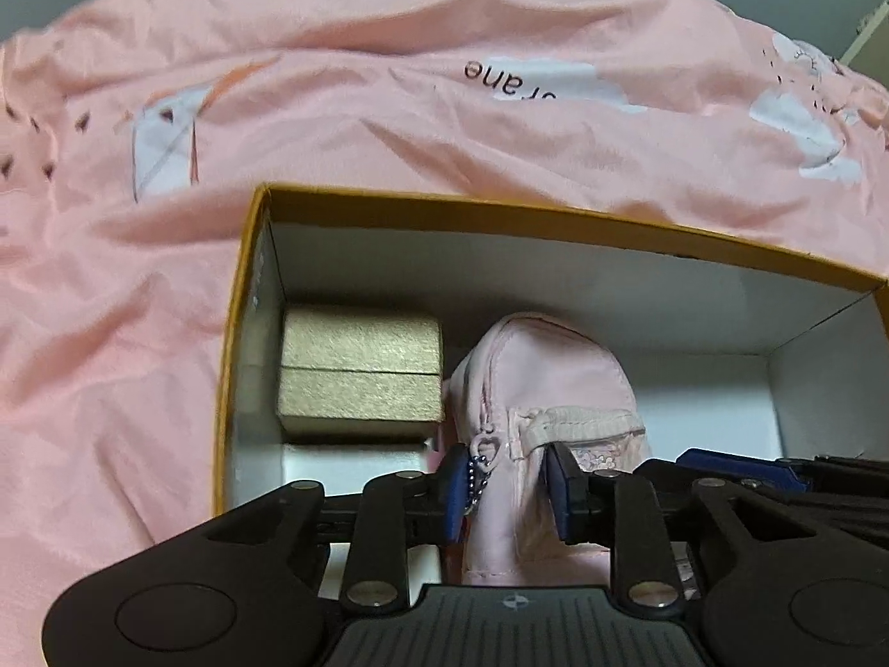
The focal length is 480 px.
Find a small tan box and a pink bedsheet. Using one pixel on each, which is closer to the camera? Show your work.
Small tan box: at (357, 373), depth ~ 16.1 cm
Pink bedsheet: at (414, 52), depth ~ 32.0 cm
Compare the depths: 16.1 < 32.0
Closer: small tan box
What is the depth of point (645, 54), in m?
0.378
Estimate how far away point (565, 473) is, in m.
0.119
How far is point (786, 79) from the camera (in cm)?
52.9
